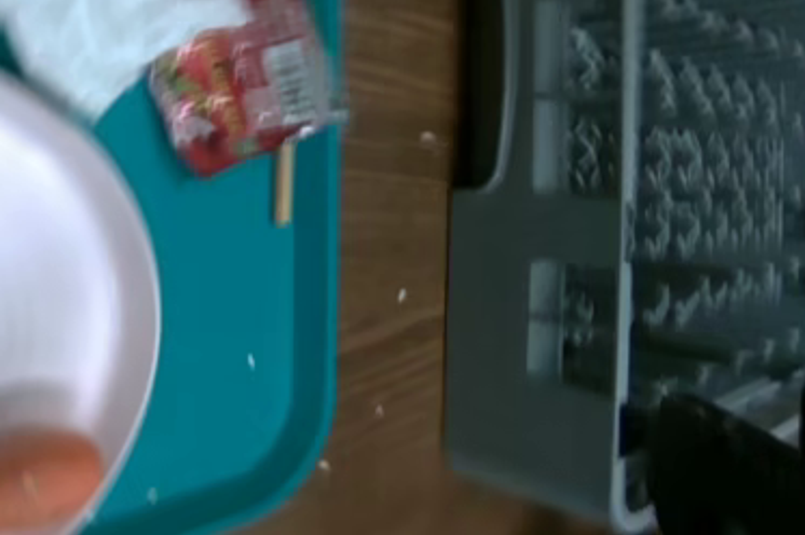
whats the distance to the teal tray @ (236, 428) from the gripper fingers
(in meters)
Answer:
0.235 m.
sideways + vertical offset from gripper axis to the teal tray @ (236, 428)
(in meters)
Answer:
Left: 0.036 m, down: 0.169 m.
